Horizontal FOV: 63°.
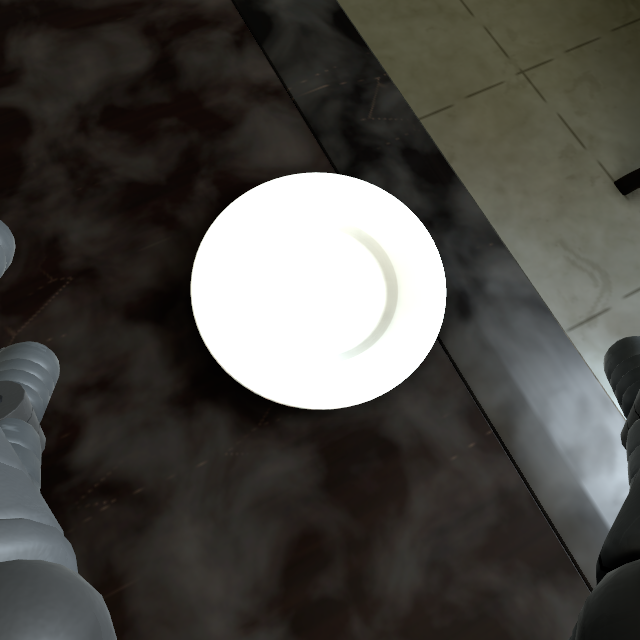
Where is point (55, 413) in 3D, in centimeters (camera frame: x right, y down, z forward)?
(-12.7, 4.5, 24.8)

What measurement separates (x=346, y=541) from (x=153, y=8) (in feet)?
1.106

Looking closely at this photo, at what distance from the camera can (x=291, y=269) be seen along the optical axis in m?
0.272

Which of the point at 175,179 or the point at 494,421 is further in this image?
the point at 175,179

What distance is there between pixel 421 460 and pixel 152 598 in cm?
13.4

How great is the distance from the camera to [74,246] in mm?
277

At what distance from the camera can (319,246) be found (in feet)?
0.908

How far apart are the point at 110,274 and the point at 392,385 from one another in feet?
0.514

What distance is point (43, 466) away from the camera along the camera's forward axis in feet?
0.788

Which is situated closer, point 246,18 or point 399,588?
point 399,588

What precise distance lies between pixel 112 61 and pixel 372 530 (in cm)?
30.7

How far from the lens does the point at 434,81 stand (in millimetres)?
1286

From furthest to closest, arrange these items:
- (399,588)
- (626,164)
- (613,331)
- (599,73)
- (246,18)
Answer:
(599,73) → (626,164) → (613,331) → (246,18) → (399,588)

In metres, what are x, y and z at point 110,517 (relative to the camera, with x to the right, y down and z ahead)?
(-0.095, 0.089, 0.234)

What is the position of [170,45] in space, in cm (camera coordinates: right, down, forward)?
(-9.3, -17.1, 32.3)

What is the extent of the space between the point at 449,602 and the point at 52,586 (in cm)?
22.5

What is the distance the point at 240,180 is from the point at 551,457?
8.59 inches

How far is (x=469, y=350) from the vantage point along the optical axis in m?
0.266

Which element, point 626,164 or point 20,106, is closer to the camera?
point 20,106

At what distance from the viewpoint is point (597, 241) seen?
1.158 meters

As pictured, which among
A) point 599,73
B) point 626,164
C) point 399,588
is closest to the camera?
point 399,588

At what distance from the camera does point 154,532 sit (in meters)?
0.233

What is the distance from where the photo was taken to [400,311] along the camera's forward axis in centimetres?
26.1
